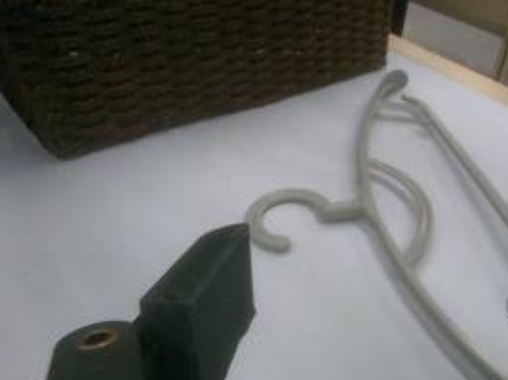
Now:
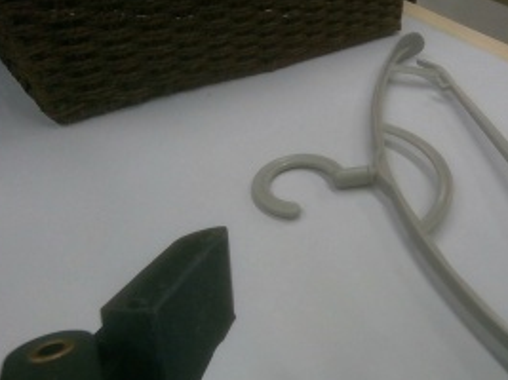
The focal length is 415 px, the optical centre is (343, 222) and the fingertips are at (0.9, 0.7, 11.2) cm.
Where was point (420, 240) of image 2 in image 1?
[402, 270]
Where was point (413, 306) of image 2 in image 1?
[396, 335]
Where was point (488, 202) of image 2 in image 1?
[466, 234]
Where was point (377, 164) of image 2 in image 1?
[363, 198]
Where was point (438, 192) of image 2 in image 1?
[419, 225]
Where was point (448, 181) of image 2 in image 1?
[428, 214]
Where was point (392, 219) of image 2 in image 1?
[377, 251]
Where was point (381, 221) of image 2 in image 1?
[366, 253]
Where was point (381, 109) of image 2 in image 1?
[367, 143]
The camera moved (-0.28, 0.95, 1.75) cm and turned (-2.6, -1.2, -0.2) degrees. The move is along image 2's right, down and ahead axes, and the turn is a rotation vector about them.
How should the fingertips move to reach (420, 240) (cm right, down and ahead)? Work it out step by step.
Same point in image 1: (402, 270)
Lens distortion: small, but the parallax is too slight for a reliable depth
Estimated depth ≈ 24.8 cm
Right of the camera = (x - centre x) * depth / focal length = (420 - 343) * 24.8 / 415 = 4.6 cm
Down from the camera = (y - centre y) * depth / focal length = (240 - 222) * 24.8 / 415 = 1.1 cm
From the fingertips = (right, down, depth) - fingertips = (4.6, 1.1, 24.8) - (0.9, 0.7, 11.2) = (3.7, 0.4, 13.6) cm
If I closed now, would that point be between the fingertips? no
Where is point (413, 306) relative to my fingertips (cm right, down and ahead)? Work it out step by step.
Same point in image 1: (396, 335)
Lens distortion: small
Without the rotation = (396, 335) rotated by (2.6, 1.2, 0.2) degrees = (404, 315)
Shift in x = 404 - 413 = -9 px, too small to triangulate
Estimated depth ≈ 22.5 cm
Right of the camera = (x - centre x) * depth / focal length = (413 - 343) * 22.5 / 415 = 3.8 cm
Down from the camera = (y - centre y) * depth / focal length = (306 - 222) * 22.5 / 415 = 4.6 cm
From the fingertips = (right, down, depth) - fingertips = (3.8, 4.6, 22.5) - (0.9, 0.7, 11.2) = (2.9, 3.9, 11.3) cm
If I closed now, would that point be between the fingertips? no
